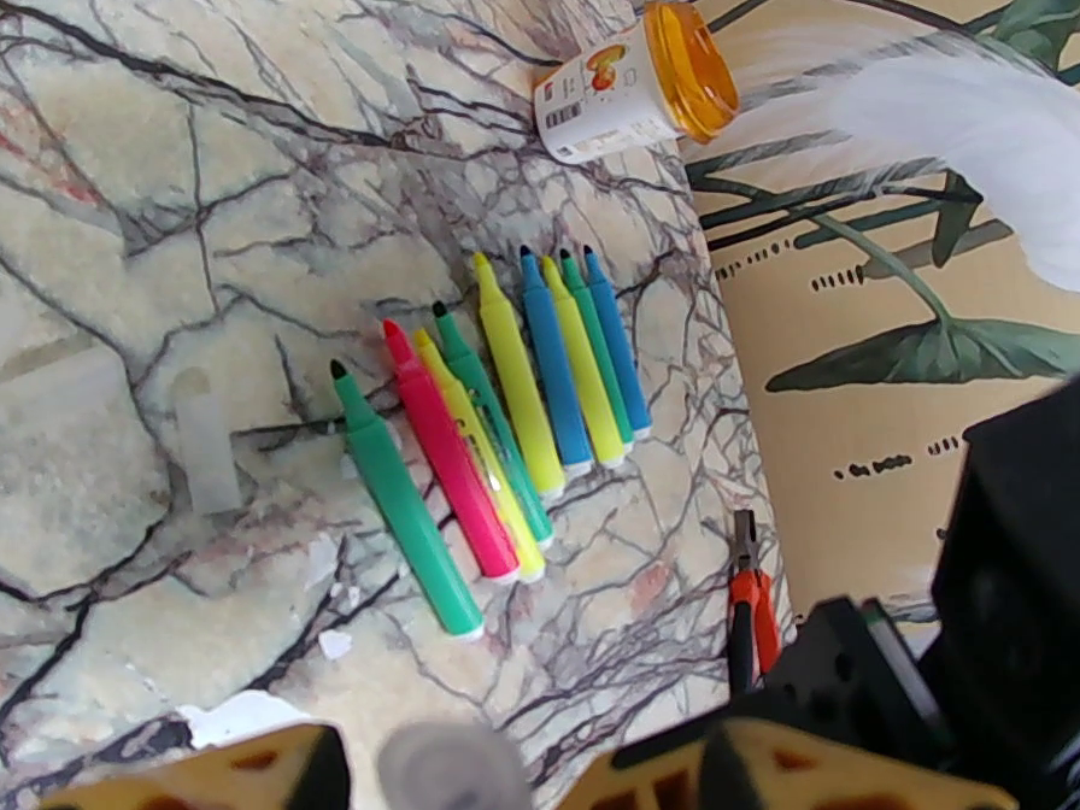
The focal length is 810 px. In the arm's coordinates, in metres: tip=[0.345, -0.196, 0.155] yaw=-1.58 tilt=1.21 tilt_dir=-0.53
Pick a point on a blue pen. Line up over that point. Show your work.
Blue pen: pixel (600, 289)
Going straight down, the gripper lands at: (38, 691)
Offset right in the picture ~ 0.286 m
Offset up in the picture ~ 0.257 m
Picture right, in the arm's axes = (cos(yaw), sin(yaw)) = (cos(-1.58), sin(-1.58)) = (-0.009, -1.000)
Picture up, in the arm's axes = (-sin(yaw), cos(yaw)) = (1.000, -0.009)
Move = offset right * picture right + offset up * picture up = 0.286 * (-0.009, -1.000) + 0.257 * (1.000, -0.009) = (0.254, -0.288) m
Goal = tip + move = (0.345, -0.196) + (0.254, -0.288) = (0.599, -0.484) m
Length of the move = sqrt(0.254**2 + (-0.288)**2) = 0.384 m
Already lined up (within 0.02 m)? 0.384 >= 0.02, so no
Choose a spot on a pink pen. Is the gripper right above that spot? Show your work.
Pink pen: pixel (450, 456)
Going straight down, the gripper lands at: (38, 691)
Offset right in the picture ~ 0.155 m
Offset up in the picture ~ 0.113 m
Picture right, in the arm's axes = (cos(yaw), sin(yaw)) = (cos(-1.58), sin(-1.58)) = (-0.009, -1.000)
Picture up, in the arm's axes = (-sin(yaw), cos(yaw)) = (1.000, -0.009)
Move = offset right * picture right + offset up * picture up = 0.155 * (-0.009, -1.000) + 0.113 * (1.000, -0.009) = (0.112, -0.156) m
Goal = tip + move = (0.345, -0.196) + (0.112, -0.156) = (0.457, -0.352) m
Length of the move = sqrt(0.112**2 + (-0.156)**2) = 0.192 m
Lined up (within 0.02 m)? 0.192 >= 0.02, so no
